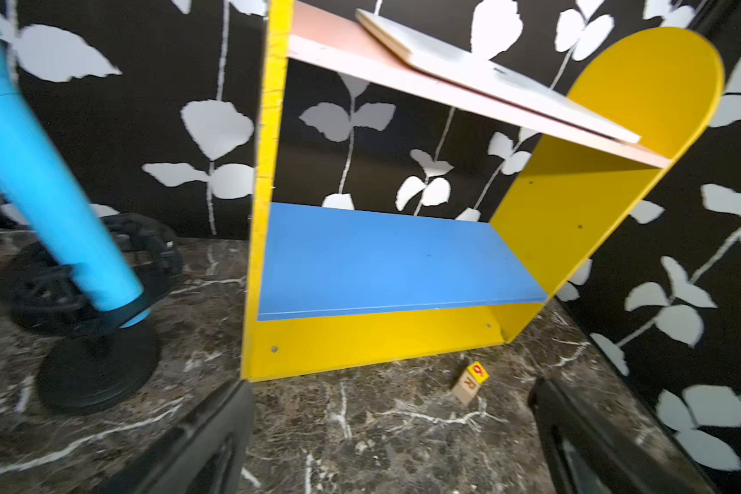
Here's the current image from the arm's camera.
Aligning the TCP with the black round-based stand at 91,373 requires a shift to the left.
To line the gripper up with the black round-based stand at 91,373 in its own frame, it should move 13.5 in to the left and 8.0 in down.
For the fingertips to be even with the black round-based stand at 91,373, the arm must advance 6.5 in.
